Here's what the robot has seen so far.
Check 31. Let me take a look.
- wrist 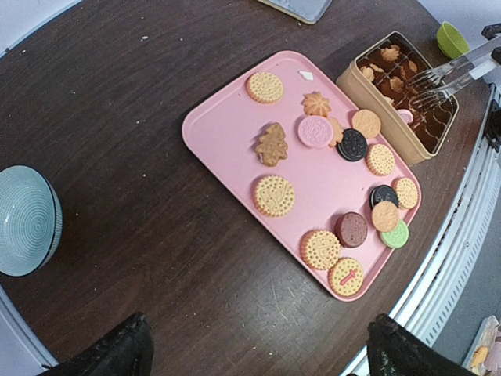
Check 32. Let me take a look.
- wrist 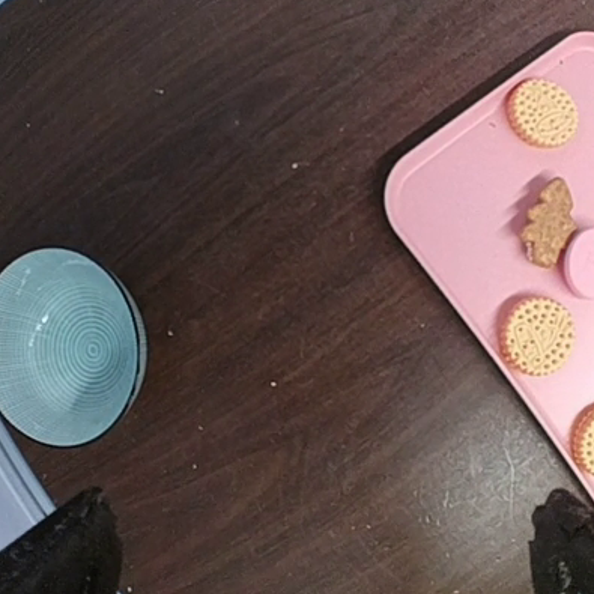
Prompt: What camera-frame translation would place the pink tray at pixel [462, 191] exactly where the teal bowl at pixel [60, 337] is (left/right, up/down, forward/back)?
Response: Left: 247 mm; down: 90 mm; back: 21 mm.

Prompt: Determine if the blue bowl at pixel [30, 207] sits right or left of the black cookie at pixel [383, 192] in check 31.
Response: Left.

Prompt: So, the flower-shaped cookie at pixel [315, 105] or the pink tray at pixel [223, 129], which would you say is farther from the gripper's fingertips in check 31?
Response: The flower-shaped cookie.

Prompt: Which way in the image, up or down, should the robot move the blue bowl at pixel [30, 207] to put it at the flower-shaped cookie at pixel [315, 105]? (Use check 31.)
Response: Up.

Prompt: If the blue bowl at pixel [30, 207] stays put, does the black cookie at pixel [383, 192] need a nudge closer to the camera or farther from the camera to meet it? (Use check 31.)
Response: Closer.

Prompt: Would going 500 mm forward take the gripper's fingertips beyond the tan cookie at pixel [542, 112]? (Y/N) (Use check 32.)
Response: Y.

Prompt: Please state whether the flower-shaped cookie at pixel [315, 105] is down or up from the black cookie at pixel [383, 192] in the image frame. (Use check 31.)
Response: Up.

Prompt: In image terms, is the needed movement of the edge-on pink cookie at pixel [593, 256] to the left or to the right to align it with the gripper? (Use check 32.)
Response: Left.

